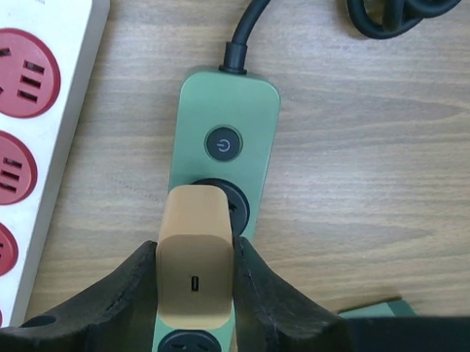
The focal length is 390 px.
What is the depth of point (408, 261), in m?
0.235
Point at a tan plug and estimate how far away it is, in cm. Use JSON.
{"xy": [198, 229], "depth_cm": 13.5}
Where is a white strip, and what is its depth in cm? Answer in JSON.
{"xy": [4, 137], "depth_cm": 17.1}
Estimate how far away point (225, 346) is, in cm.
22.1
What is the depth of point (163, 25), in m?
0.183
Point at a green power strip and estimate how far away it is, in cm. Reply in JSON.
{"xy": [227, 108], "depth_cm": 17.0}
